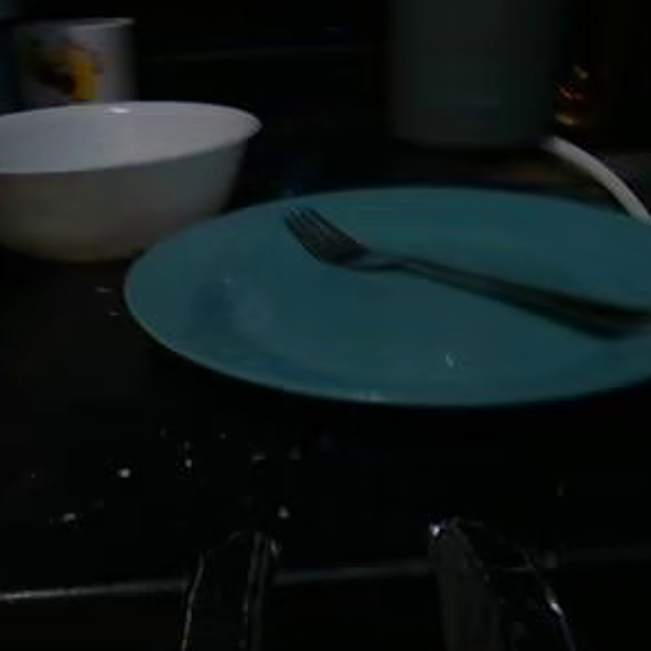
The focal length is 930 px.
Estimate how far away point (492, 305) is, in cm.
35.1
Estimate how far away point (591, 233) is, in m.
0.388
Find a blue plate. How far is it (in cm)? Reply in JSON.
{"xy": [226, 293], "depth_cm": 36.7}
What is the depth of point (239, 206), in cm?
48.3
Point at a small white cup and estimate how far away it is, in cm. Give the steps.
Pixel: (70, 61)
Opposite edges: (20, 65), (135, 59)
Span in the image = sqrt((135 - 20)^2 + (65 - 59)^2) = 115 px
Real span: about 7.9 cm
Distance from the camera = focal length * real span / span in the image = 930 * 7.9 / 115 = 63.9 cm
